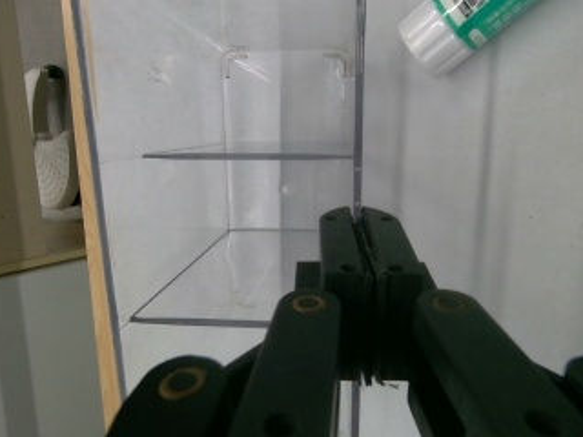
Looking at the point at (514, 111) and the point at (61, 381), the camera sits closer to the point at (514, 111).
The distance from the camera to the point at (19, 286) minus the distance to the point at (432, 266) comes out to 1.05 meters.
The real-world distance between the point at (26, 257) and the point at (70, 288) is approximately 0.16 meters.
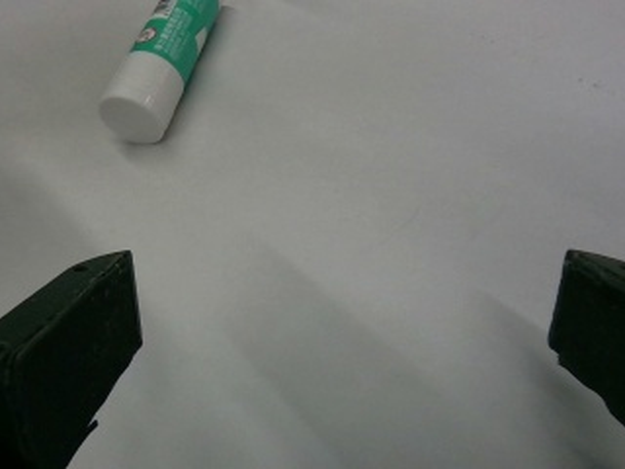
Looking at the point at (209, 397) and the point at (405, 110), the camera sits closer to the point at (209, 397).
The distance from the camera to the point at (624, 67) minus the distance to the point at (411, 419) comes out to 0.05 meters.
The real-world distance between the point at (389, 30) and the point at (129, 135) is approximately 0.12 meters.
